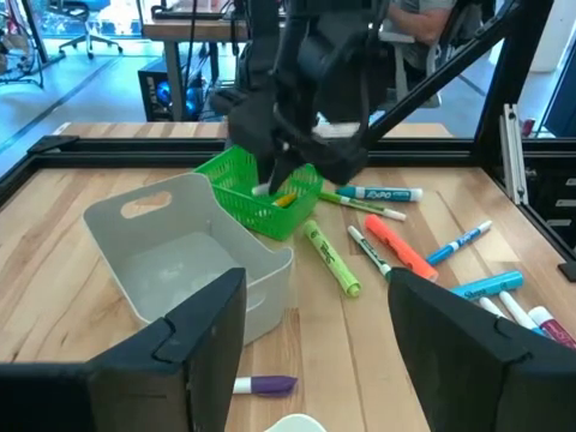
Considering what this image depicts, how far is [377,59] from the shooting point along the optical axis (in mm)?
305

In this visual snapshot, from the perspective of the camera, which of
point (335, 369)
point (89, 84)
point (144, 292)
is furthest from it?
point (89, 84)

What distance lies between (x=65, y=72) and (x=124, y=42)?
1.04m

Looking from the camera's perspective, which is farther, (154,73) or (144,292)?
(154,73)

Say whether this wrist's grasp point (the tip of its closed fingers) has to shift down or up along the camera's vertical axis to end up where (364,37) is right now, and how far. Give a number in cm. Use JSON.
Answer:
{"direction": "up", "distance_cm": 15.3}

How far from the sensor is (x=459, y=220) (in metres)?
0.52

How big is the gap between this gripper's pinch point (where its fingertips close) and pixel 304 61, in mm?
249

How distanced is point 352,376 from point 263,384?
76 millimetres

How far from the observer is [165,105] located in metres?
2.51

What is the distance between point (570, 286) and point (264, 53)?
1.445ft

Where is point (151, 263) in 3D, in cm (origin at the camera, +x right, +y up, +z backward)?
(-15.5, -5.4, -44.0)

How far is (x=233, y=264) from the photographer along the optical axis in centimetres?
43.9

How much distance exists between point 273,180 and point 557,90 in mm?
2983

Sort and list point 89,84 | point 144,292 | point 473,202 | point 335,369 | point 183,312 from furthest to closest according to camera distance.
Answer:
point 89,84
point 473,202
point 144,292
point 335,369
point 183,312

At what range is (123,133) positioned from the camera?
72.2 centimetres

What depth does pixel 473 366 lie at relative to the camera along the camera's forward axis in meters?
0.07

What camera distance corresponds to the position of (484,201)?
0.56m

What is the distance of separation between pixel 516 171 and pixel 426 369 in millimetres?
575

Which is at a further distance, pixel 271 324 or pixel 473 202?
pixel 473 202

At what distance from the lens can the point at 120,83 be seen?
3739 mm

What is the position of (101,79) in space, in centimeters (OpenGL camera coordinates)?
(-185.8, 135.5, -384.0)

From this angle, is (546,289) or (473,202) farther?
(473,202)

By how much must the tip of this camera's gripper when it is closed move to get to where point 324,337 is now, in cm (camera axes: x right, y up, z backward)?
(2.5, -9.3, -25.1)

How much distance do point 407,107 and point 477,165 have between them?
174mm

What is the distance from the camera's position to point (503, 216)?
0.53 m

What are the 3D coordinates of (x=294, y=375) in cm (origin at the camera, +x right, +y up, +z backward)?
(0.5, -13.5, -32.9)

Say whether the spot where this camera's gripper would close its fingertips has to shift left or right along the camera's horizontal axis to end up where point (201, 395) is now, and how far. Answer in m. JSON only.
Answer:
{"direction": "left", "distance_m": 0.024}
